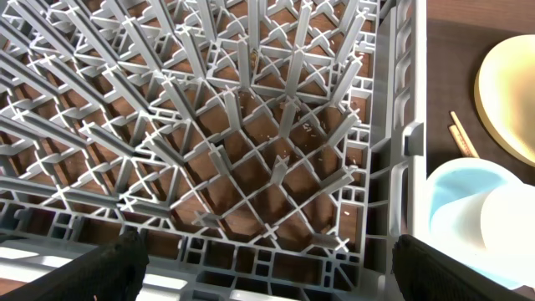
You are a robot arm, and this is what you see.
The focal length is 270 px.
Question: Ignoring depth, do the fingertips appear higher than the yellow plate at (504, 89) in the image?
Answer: no

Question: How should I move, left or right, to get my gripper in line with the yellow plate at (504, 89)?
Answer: right

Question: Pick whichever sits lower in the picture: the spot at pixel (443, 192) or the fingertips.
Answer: the fingertips

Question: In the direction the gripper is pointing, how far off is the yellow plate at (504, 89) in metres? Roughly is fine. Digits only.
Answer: 0.27

